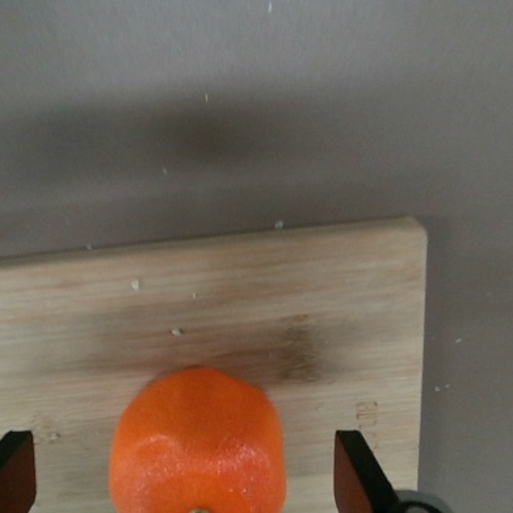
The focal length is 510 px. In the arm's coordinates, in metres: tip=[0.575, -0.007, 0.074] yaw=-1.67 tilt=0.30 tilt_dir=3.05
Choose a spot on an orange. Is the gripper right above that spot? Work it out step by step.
Orange: pixel (198, 458)
Spot straight below the gripper: (193, 337)
Gap right in the image ≈ 0.003 m
Gap up in the image ≈ -0.017 m
Image right, in the arm's axes = (cos(yaw), sin(yaw)) = (cos(-1.67), sin(-1.67)) = (-0.099, -0.995)
Image up, in the arm's axes = (-sin(yaw), cos(yaw)) = (0.995, -0.099)
Move = gap right × image right + gap up × image up = 0.003 × (-0.099, -0.995) + (-0.017) × (0.995, -0.099) = (-0.017, -0.001) m
Goal = tip + move = (0.575, -0.007) + (-0.017, -0.001) = (0.558, -0.008) m
Distance to move = √((-0.017)² + (-0.001)²) = 0.017 m
Lined up (within 0.02 m)? 0.017 < 0.02, so yes
